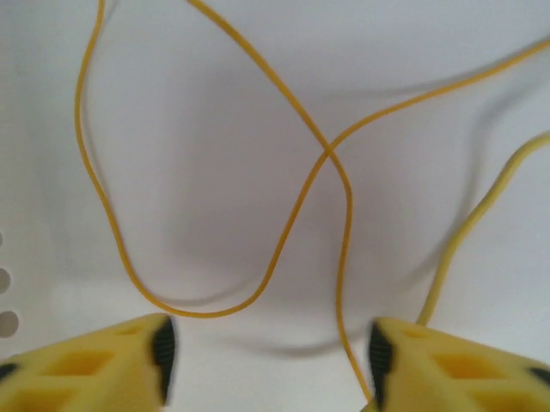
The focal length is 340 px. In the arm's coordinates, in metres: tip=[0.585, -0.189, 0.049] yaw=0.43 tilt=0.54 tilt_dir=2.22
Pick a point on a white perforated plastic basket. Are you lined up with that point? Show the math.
White perforated plastic basket: pixel (204, 154)
Going straight down, the gripper lands at: (280, 313)
Offset right in the image ≈ -0.026 m
Offset up in the image ≈ 0.055 m
Image right, in the arm's axes = (cos(yaw), sin(yaw)) = (cos(0.43), sin(0.43)) = (0.909, 0.417)
Image up, in the arm's axes = (-sin(yaw), cos(yaw)) = (-0.417, 0.909)
Move = offset right * image right + offset up * image up = -0.026 * (0.909, 0.417) + 0.055 * (-0.417, 0.909) = (-0.047, 0.039) m
Target = tip + move = (0.585, -0.189) + (-0.047, 0.039) = (0.538, -0.150) m
Length of the move = sqrt((-0.047)^2 + 0.039^2) = 0.061 m
Lined up (within 0.02 m)? 0.061 >= 0.02, so no
